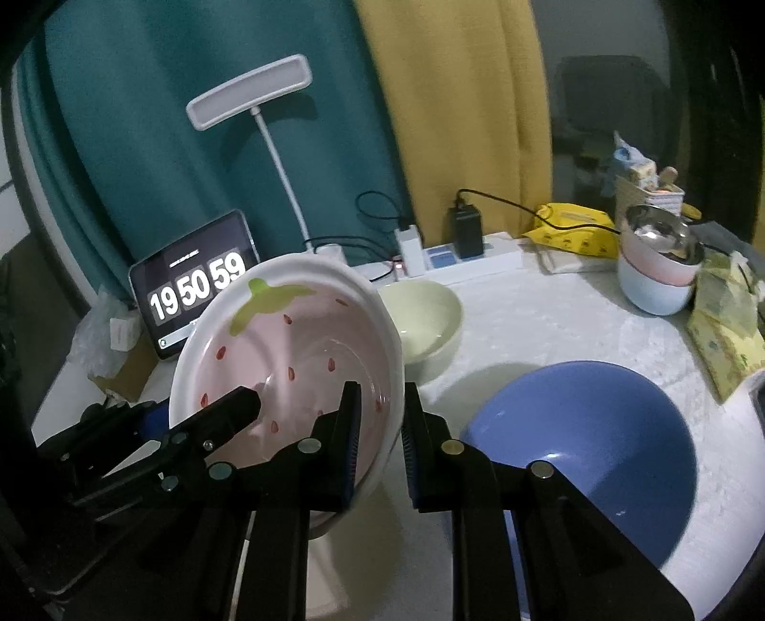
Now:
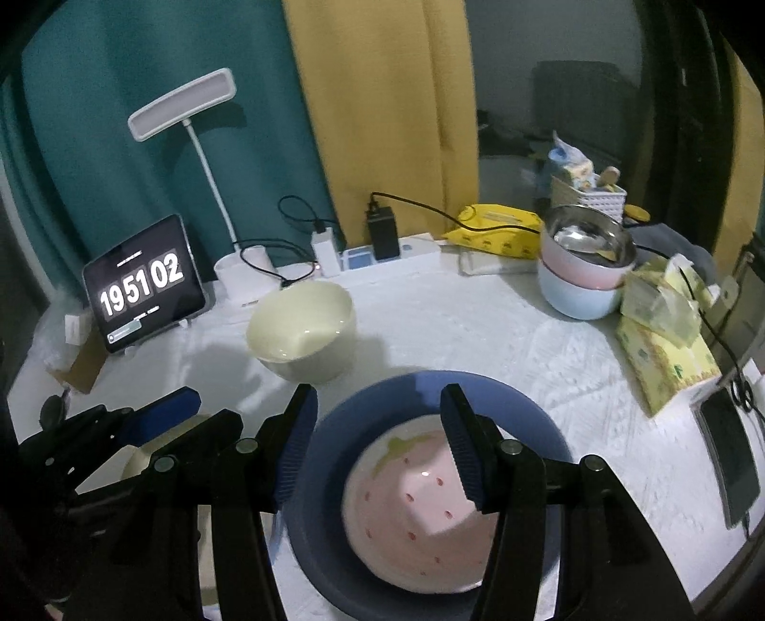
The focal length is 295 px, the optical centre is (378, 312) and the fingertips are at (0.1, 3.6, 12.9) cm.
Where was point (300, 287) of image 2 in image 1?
[398, 286]
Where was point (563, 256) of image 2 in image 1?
[647, 254]
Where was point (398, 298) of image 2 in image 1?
[487, 297]
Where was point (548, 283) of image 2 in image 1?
[630, 281]
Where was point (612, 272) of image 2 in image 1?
[687, 268]
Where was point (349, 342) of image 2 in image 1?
[456, 341]
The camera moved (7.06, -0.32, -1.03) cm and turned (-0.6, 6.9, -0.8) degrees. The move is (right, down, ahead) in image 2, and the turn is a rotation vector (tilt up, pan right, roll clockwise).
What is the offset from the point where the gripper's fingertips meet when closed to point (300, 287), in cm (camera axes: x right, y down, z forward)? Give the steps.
Same point in image 1: (398, 286)
Lens distortion: small
Corrected for the turn = (398, 286) rotated by (0.6, -6.9, 0.8) degrees = (363, 283)
Shift in x = 363 - 300 = 63 px
Pixels from centre = 363 - 378 = -15 px
Depth = (focal length * move right - pixels from centre * move ahead) / shift = (295 * 7.06 - (-15) * (-1.03)) / 63 = (2082.7 - 15.45) / 63 = 2067.25 / 63 = 32.8 cm
Right of the camera ≈ -8.9 cm
Down from the camera ≈ -2.8 cm
From the fingertips = (right, down, depth) - fingertips = (-8.9, -2.8, 32.8) - (0.1, 3.6, 12.9) = (-9.0, -6.4, 19.9) cm
Between the fingers? no
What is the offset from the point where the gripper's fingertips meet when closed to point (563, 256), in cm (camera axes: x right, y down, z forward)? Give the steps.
Same point in image 1: (647, 254)
Lens distortion: too large to triangulate
Depth ≈ 24.1 cm
Right of the camera ≈ 17.9 cm
Down from the camera ≈ -5.4 cm
From the fingertips = (right, down, depth) - fingertips = (17.9, -5.4, 24.1) - (0.1, 3.6, 12.9) = (17.8, -9.0, 11.2) cm
Between the fingers? no
